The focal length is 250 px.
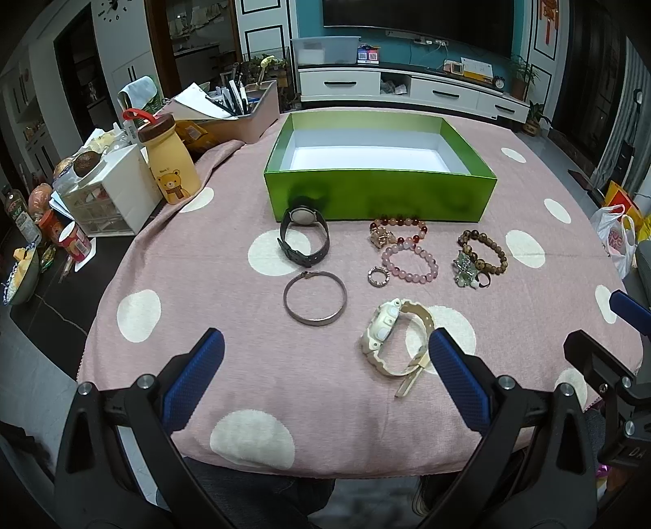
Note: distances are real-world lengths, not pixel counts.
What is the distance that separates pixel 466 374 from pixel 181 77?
3349 mm

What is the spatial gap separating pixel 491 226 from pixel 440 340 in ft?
0.90

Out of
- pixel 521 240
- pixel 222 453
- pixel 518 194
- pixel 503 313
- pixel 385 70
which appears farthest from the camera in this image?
pixel 385 70

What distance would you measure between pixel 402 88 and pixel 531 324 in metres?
1.98

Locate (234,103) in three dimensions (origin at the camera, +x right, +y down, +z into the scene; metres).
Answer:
(-0.192, -0.327, 0.430)

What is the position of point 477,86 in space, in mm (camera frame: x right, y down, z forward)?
(1206, -1358, 1357)

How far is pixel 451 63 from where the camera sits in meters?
1.43

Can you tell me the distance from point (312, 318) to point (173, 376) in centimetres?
16.3

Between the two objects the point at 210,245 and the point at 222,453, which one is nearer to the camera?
the point at 222,453

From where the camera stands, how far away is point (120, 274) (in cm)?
23.7

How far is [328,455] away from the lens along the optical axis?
0.485ft

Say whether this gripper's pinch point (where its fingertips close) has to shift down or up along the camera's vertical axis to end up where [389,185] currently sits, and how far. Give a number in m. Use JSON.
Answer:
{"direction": "up", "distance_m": 0.114}

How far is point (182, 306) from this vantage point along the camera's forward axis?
0.24 metres

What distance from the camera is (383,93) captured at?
1570 millimetres

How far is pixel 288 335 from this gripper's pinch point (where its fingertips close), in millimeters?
97

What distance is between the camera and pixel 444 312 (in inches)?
8.66

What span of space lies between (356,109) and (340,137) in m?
0.21

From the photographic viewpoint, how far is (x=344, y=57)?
1.38 meters

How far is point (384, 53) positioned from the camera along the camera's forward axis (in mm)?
1507

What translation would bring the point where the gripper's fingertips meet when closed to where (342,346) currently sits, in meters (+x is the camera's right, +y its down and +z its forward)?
(0.015, 0.042, 0.077)

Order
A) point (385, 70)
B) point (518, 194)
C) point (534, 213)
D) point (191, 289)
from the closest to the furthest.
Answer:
point (191, 289) → point (534, 213) → point (518, 194) → point (385, 70)

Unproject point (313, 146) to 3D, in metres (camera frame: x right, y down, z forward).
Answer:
(-0.022, -0.203, 0.424)

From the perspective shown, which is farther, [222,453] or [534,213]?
[534,213]

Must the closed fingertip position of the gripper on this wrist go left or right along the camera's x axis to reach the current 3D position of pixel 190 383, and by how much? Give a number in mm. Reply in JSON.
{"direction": "left", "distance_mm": 49}

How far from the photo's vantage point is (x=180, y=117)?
344 millimetres

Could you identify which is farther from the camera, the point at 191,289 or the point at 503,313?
the point at 191,289

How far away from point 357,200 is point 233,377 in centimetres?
22.3
